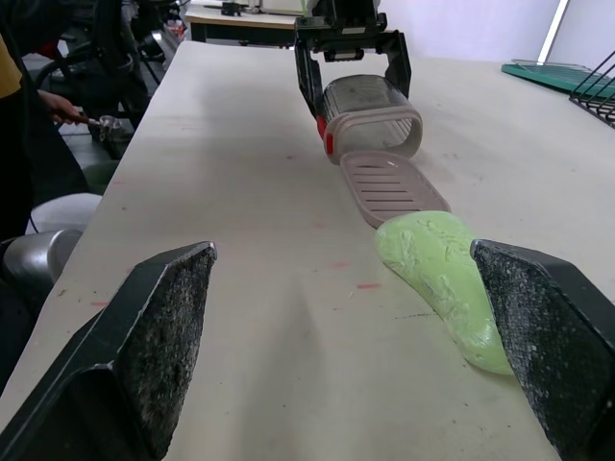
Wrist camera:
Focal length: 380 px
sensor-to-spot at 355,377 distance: 12.8 centimetres
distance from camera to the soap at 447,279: 15.2 centimetres
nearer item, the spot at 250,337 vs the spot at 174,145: The spot at 250,337
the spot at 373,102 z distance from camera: 27.2 centimetres
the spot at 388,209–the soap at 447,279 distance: 8.8 centimetres
